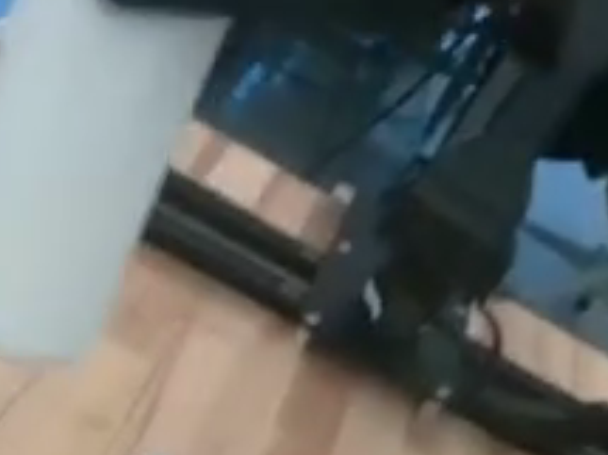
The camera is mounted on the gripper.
How far away does the spot at pixel (108, 173) sit from the point where this was shot? Measure in meters. Round it. Format: JSON Answer: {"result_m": 0.23}
What's the camera depth reading for the spot at pixel (21, 216)? Measure in meters. Round it. Format: JSON Answer: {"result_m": 0.22}
The spot at pixel (162, 145) and the spot at pixel (21, 216): distance? Measure in meters. Round it. Format: JSON Answer: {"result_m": 0.04}
So how far away from us is the spot at pixel (275, 224) in this picture? Measure in meters. Round it. Format: JSON Answer: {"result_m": 0.75}
